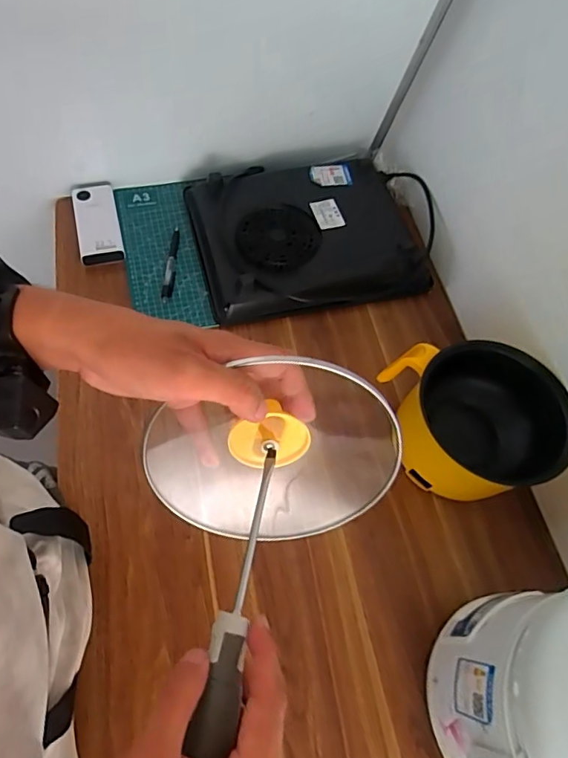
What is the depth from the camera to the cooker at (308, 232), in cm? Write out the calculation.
Opposite edges: (207, 287), (427, 253)
Actual size across the view ≈ 35.8 cm
Size in the image = √((427 − 207)² + (287 − 253)²) = 223 px
Focal length ≈ 500 px
Depth = focal length × actual size ÷ size in the image = 500 × 35.8 ÷ 223 = 80.3 cm
